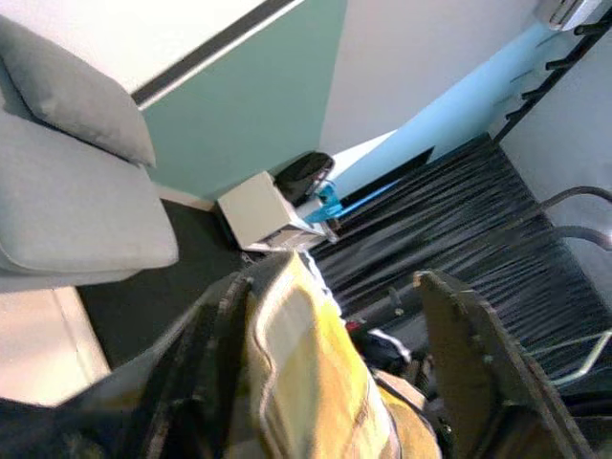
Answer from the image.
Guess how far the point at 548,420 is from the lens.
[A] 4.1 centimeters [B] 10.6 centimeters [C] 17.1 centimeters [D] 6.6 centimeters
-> [D] 6.6 centimeters
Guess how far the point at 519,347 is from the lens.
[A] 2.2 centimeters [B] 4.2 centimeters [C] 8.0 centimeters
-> [C] 8.0 centimeters
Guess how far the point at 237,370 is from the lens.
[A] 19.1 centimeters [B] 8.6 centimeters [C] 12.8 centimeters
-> [B] 8.6 centimeters
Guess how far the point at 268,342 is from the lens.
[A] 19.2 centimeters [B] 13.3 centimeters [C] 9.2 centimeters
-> [C] 9.2 centimeters
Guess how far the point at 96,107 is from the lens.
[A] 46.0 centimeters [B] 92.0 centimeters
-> [B] 92.0 centimeters
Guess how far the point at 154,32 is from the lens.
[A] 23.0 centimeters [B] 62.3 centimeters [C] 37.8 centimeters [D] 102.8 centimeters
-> [D] 102.8 centimeters
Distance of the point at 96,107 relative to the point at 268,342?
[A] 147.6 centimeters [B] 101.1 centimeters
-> [B] 101.1 centimeters
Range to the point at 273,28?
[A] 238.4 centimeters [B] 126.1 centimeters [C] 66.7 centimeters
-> [B] 126.1 centimeters
